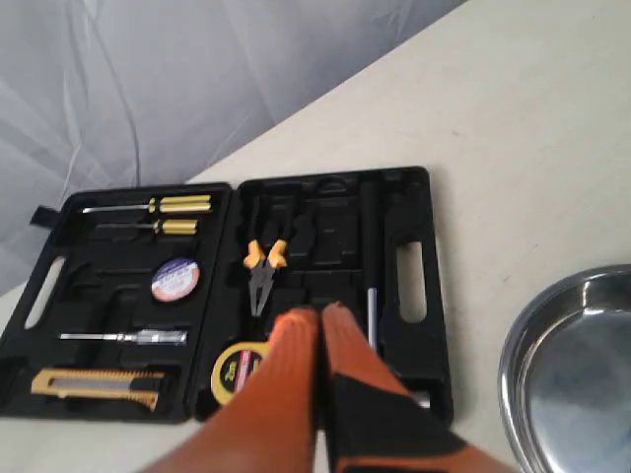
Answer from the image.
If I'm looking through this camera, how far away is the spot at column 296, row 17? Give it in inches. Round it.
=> approximately 26 inches
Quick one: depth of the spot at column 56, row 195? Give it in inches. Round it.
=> approximately 24 inches
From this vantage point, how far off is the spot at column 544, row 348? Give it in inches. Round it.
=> approximately 16 inches
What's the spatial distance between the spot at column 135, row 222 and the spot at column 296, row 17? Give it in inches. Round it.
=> approximately 13 inches
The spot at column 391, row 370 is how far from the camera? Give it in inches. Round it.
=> approximately 16 inches
